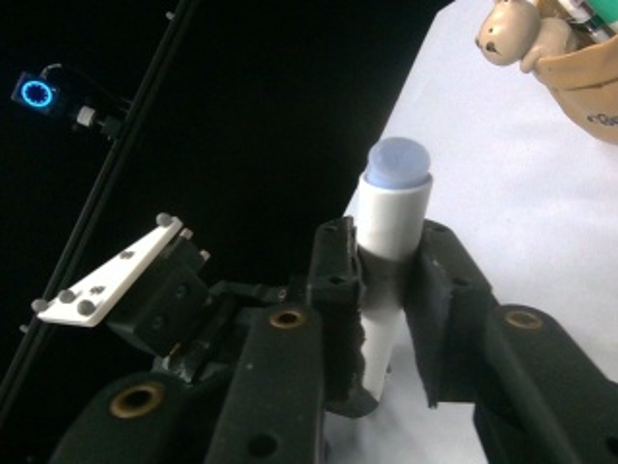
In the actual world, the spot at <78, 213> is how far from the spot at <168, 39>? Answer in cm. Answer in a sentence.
Between the spot at <78, 213> and the spot at <168, 39>, the distance is 42.6 cm.
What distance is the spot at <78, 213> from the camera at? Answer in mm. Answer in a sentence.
Looking through the camera, the spot at <78, 213> is about 960 mm away.
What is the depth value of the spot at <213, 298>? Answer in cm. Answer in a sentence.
The spot at <213, 298> has a depth from the camera of 23.6 cm.
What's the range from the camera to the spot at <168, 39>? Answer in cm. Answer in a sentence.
The spot at <168, 39> lies at roughly 90.3 cm from the camera.
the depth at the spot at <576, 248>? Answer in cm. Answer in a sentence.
The depth of the spot at <576, 248> is 20.7 cm.
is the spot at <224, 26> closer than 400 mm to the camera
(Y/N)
N
